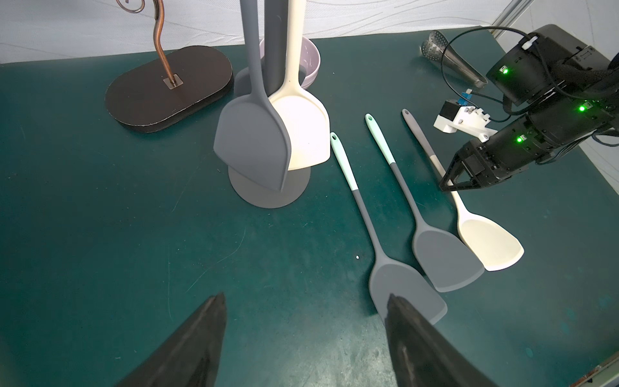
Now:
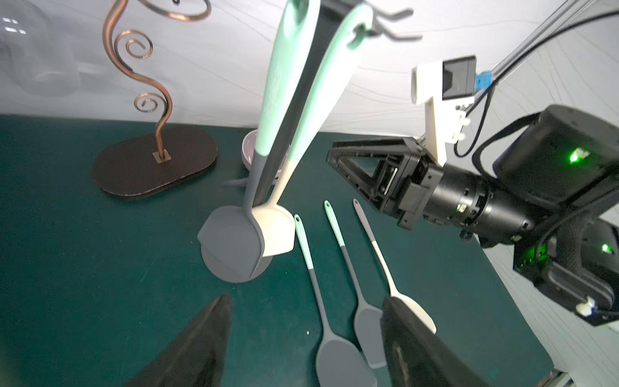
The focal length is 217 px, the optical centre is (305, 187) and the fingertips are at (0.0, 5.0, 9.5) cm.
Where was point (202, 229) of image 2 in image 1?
[216, 137]
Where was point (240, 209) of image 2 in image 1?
[252, 97]
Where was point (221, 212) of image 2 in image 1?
[231, 107]
